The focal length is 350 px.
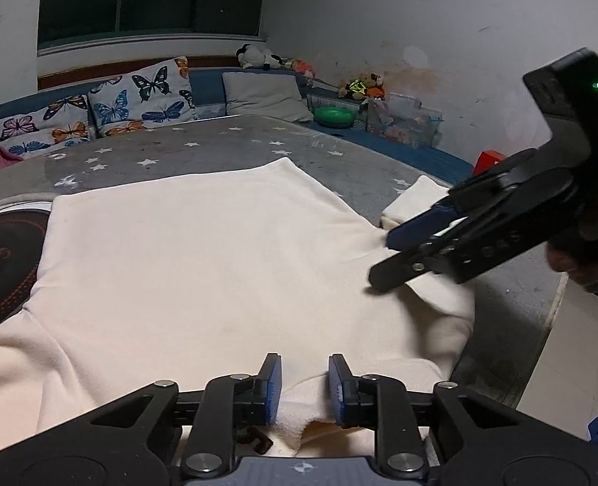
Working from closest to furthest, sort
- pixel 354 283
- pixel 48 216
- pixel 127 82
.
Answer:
pixel 354 283, pixel 48 216, pixel 127 82

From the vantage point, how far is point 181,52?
7.545ft

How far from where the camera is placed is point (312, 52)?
2.585 metres

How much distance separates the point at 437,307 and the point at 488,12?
226.4cm

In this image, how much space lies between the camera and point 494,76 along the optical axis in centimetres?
167.4

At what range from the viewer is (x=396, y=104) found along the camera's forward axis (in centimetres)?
197.2

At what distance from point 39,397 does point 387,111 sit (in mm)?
2204

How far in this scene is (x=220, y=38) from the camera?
2510mm

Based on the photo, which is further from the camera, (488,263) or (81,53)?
(81,53)

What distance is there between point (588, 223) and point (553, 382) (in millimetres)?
1312

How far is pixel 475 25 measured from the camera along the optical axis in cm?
162.5

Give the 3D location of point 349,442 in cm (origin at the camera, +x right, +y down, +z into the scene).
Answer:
(2.2, 8.5, 12.9)

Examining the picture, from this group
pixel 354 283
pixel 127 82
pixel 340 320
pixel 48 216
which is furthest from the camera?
pixel 127 82

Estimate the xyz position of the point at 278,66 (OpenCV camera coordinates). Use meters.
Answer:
(-0.157, -1.357, 2.394)

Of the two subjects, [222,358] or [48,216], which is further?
[48,216]

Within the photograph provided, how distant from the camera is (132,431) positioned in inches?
2.48

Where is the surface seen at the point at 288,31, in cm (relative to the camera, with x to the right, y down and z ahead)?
(-10.5, -190.8, 268.0)

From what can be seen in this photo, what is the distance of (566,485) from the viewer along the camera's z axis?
0.036 meters

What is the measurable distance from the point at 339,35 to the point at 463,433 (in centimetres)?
286.2

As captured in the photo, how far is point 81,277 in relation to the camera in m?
0.208

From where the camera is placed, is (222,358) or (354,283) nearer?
(222,358)

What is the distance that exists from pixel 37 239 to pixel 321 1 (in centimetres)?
291.1

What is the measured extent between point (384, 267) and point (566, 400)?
1326mm
